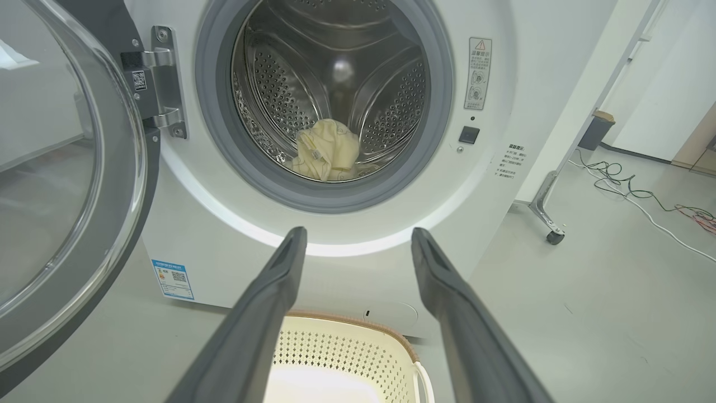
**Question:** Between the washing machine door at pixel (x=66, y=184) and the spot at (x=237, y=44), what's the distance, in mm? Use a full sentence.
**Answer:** From the washing machine door at pixel (x=66, y=184) to the spot at (x=237, y=44) it is 231 mm.

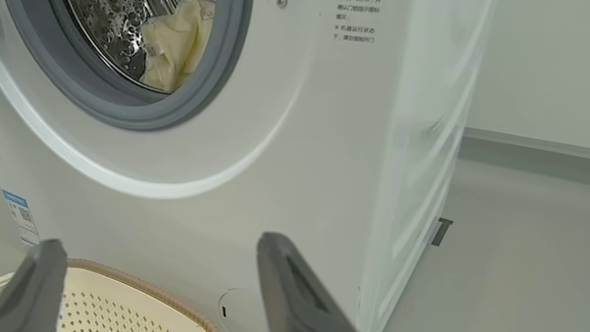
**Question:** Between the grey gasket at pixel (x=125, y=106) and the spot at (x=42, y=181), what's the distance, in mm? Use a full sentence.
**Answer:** From the grey gasket at pixel (x=125, y=106) to the spot at (x=42, y=181) it is 213 mm.

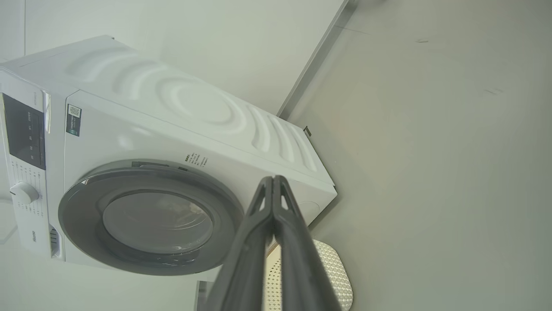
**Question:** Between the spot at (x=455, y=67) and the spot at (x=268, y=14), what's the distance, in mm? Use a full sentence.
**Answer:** From the spot at (x=455, y=67) to the spot at (x=268, y=14) it is 647 mm.

